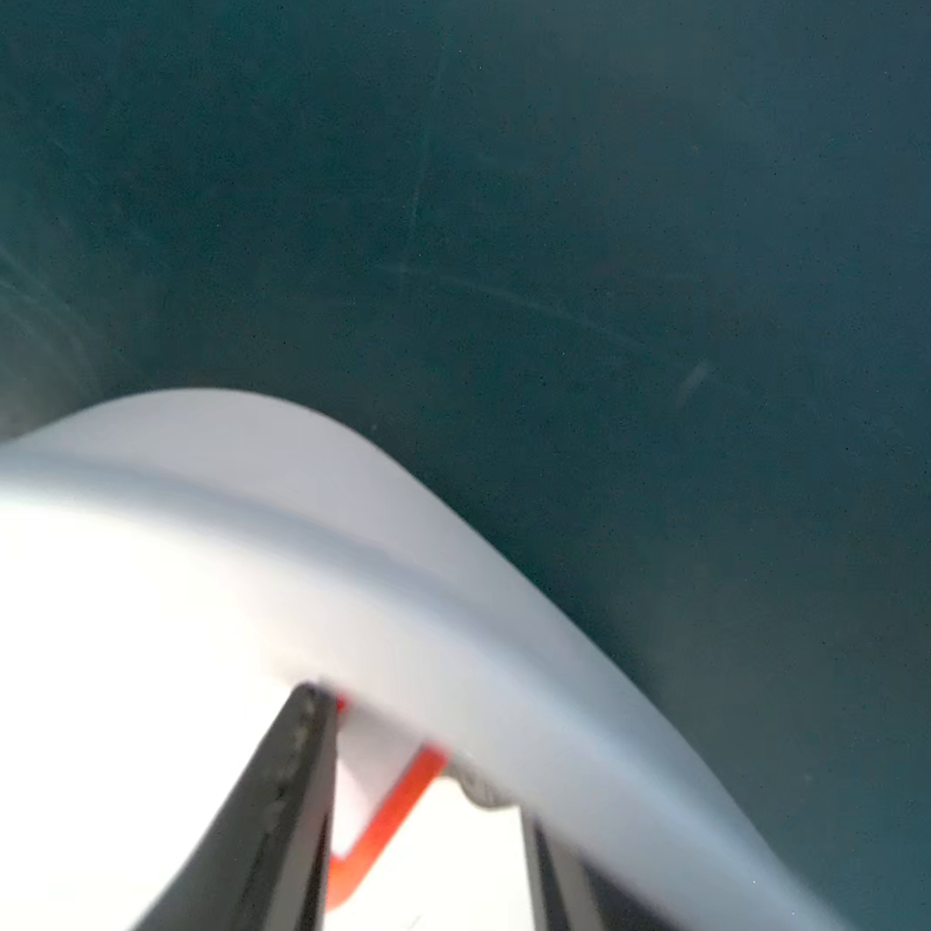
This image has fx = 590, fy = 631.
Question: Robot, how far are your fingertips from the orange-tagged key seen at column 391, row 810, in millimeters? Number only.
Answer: 13

